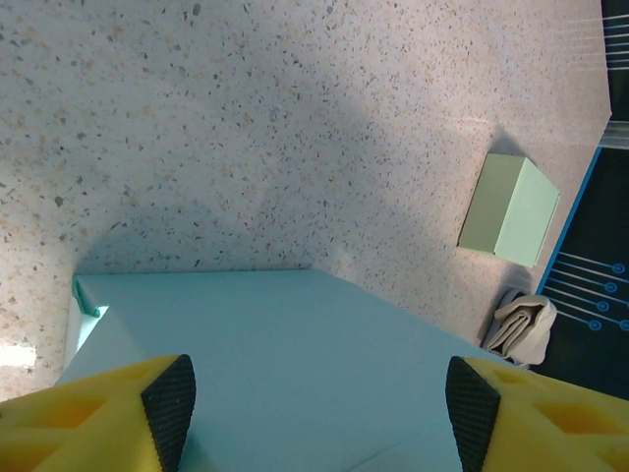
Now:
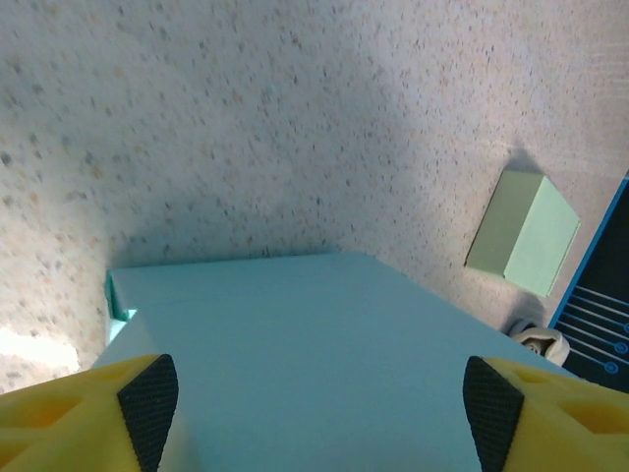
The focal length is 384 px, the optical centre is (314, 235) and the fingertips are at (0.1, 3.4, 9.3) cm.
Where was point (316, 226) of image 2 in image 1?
[325, 226]
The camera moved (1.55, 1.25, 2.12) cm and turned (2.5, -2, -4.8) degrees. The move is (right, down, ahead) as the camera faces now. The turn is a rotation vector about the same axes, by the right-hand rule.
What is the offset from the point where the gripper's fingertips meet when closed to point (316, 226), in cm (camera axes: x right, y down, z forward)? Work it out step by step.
Match in image 1: (325, 226)
Lens distortion: small
Without the rotation = (325, 226) rotated by (-2.5, 2, 4.8) degrees = (338, 244)
Shift in x = 338 − 316 = 22 px
Pixels from centre = 338 − 314 = 24 px
Depth = (focal length × move right − pixels from centre × move ahead) ÷ shift = (384 × 1.55 − 24 × 2.12) ÷ 22 = (595.2 − 50.88) ÷ 22 = 544.32 ÷ 22 = 24.7 cm
Right of the camera = (x − centre x) × depth ÷ focal length = (316 − 314) × 24.7 ÷ 384 = 0.1 cm
Down from the camera = (y − centre y) × depth ÷ focal length = (226 − 235) × 24.7 ÷ 384 = -0.6 cm
Offset = (right, down, depth) − fingertips = (0.1, -0.6, 24.7) − (0.1, 3.4, 9.3) = (0.0, -4.0, 15.4) cm
Between the fingers? no
